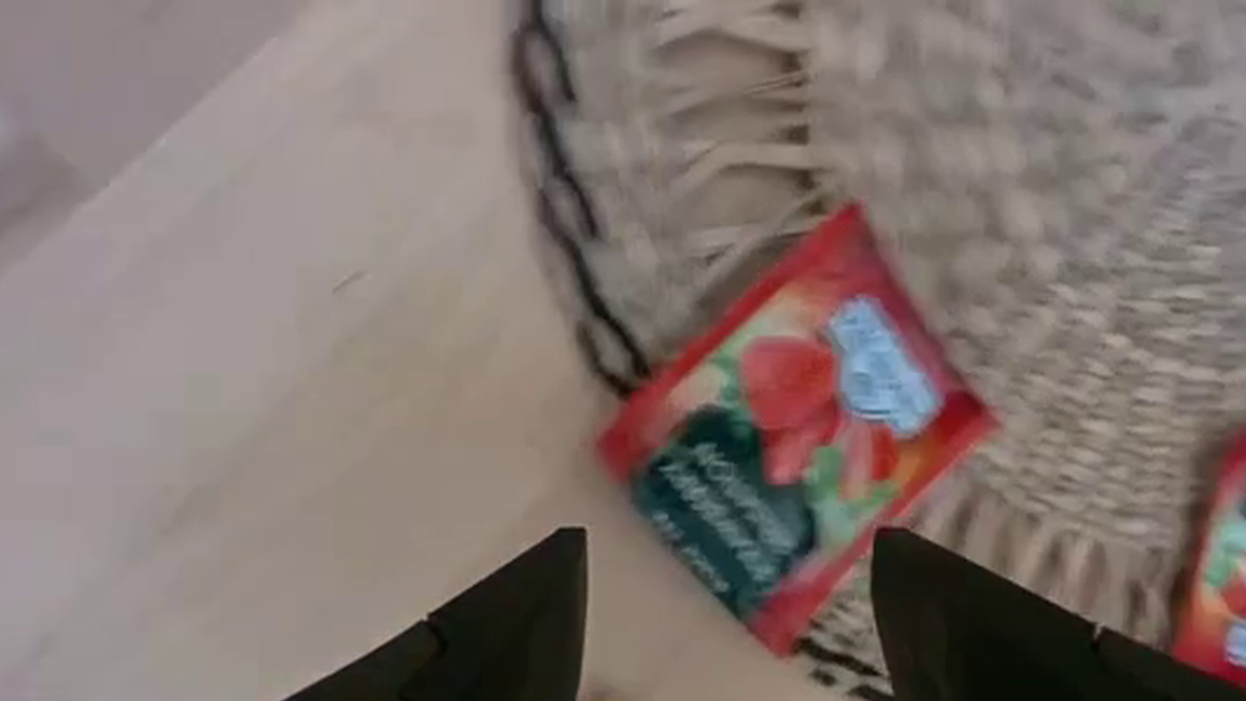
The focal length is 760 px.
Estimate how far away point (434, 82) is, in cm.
13.7
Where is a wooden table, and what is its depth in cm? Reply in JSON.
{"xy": [189, 422], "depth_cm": 12.9}
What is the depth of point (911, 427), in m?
0.164
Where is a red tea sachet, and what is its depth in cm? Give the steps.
Location: (797, 448)
Edges: (678, 552), (922, 326)
Span in pixels = √((922 - 678)² + (552 - 326)²) = 333 px
Physical span ≈ 7.2 cm
Distance from the camera = focal length · physical span / span in pixels = 760 · 7.2 / 333 = 16.4 cm
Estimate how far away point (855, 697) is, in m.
0.175
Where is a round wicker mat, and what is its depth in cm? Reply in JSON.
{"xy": [1095, 210], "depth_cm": 18.4}
